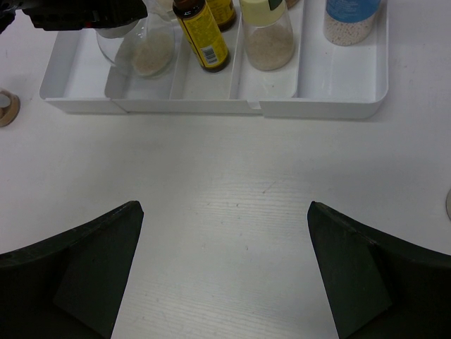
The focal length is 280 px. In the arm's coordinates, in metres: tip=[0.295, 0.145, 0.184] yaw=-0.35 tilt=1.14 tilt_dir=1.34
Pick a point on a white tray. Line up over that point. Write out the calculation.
White tray: at (331, 81)
Going straight down, the gripper lands at: (266, 227)
Offset right in the image ≈ 0.089 m
Offset up in the image ≈ 0.176 m
Image right, in the arm's axes = (cos(yaw), sin(yaw)) = (cos(-0.35), sin(-0.35)) = (0.939, -0.343)
Image up, in the arm's axes = (-sin(yaw), cos(yaw)) = (0.343, 0.939)
Move = offset right · image right + offset up · image up = 0.089 · (0.939, -0.343) + 0.176 · (0.343, 0.939) = (0.144, 0.135) m
New position = tip + move = (0.295, 0.145) + (0.144, 0.135) = (0.439, 0.280) m
Length of the move = √(0.144² + 0.135²) = 0.197 m
Already lined up (within 0.02 m)? 0.197 ≥ 0.02, so no
